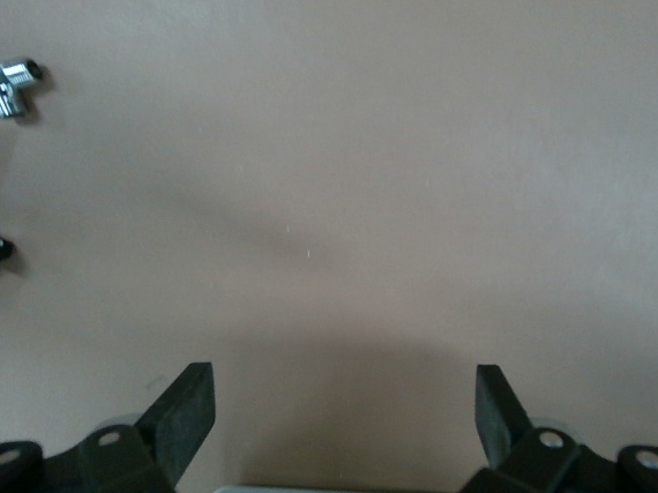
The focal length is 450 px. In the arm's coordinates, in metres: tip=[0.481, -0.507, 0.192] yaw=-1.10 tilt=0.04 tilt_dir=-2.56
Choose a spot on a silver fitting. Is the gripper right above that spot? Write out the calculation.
Silver fitting: at (17, 90)
Where the gripper would land: (359, 266)
Error right in the picture ≈ -0.255 m
Error up in the picture ≈ 0.143 m
Picture right, in the arm's axes = (cos(yaw), sin(yaw)) = (cos(-1.10), sin(-1.10)) = (0.454, -0.891)
Picture up, in the arm's axes = (-sin(yaw), cos(yaw)) = (0.891, 0.454)
Move = error right · picture right + error up · picture up = -0.255 · (0.454, -0.891) + 0.143 · (0.891, 0.454) = (0.012, 0.292) m
Target = tip + move = (0.481, -0.507) + (0.012, 0.292) = (0.493, -0.215) m
Length of the move = √(0.012² + 0.292²) = 0.292 m
Lined up (within 0.02 m)? 0.292 ≥ 0.02, so no
